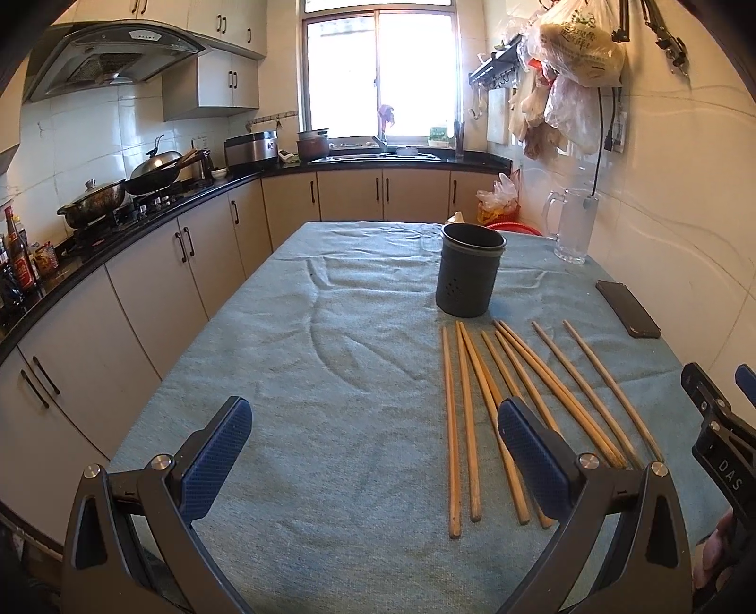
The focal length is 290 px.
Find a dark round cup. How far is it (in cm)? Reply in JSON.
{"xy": [471, 252], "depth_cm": 30.6}
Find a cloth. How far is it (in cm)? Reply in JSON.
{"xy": [329, 515], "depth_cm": 16.5}
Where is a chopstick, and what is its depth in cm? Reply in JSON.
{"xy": [473, 476], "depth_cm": 18.6}
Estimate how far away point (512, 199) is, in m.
1.20
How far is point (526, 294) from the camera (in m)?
0.41
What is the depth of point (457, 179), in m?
1.40
